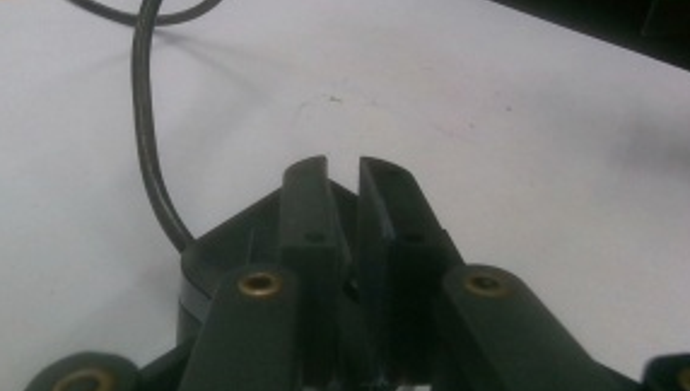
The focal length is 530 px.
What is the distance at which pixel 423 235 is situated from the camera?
3.23 inches

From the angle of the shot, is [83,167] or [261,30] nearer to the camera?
[83,167]

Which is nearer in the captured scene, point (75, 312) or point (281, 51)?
point (75, 312)

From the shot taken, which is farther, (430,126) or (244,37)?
(244,37)

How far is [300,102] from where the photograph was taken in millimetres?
311

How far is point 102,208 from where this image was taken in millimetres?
208

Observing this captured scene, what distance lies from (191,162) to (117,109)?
2.28 inches

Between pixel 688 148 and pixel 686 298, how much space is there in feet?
0.549

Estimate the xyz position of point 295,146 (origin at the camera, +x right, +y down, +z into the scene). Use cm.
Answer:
(-2.7, -2.6, 27.4)

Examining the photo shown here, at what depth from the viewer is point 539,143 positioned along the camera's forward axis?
1.109 ft

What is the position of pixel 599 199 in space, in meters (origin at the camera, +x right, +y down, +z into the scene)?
(0.139, 0.002, 0.303)

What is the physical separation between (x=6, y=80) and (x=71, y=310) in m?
0.160

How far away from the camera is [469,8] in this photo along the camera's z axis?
0.522m

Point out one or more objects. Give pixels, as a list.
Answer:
- cube (264,242)

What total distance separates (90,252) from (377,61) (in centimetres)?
25.4

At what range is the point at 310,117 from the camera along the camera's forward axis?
30.1cm

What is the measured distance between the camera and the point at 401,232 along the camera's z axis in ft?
0.265

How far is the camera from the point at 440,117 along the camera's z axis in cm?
33.6
